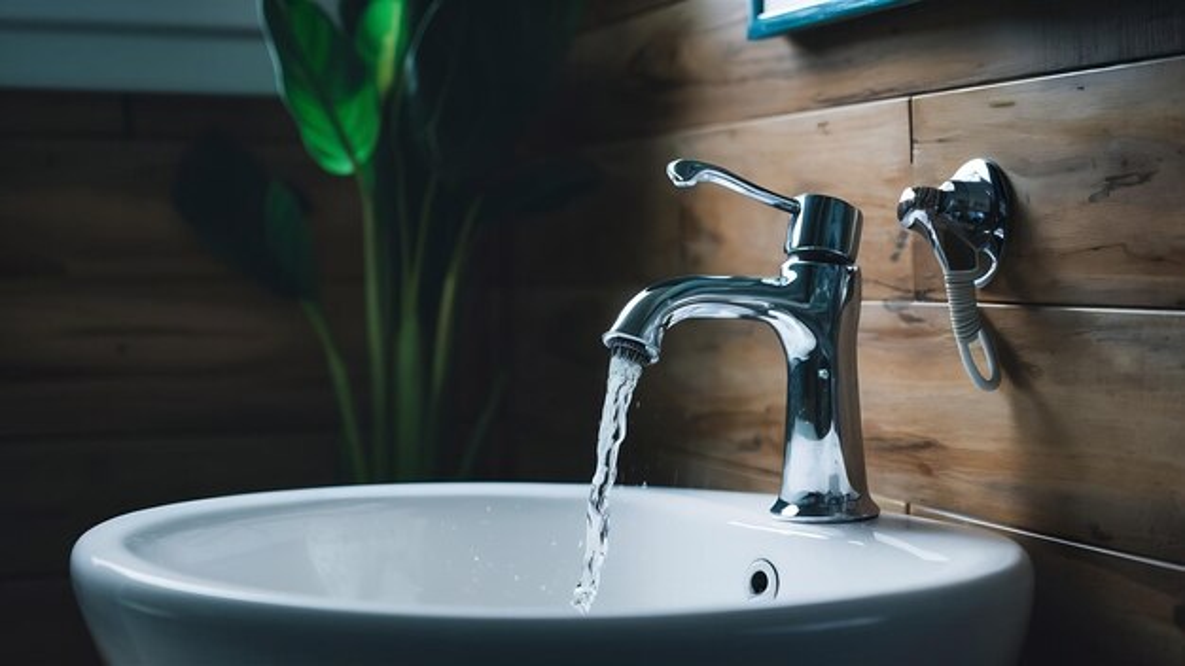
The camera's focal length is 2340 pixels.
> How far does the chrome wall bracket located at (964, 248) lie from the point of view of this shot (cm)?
around 117.9 centimeters
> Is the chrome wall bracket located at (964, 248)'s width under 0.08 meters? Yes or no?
yes
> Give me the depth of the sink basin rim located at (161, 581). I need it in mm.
around 980 millimeters
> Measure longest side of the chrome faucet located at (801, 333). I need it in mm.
around 186 millimeters
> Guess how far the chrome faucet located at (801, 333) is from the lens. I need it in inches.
around 45.5 inches
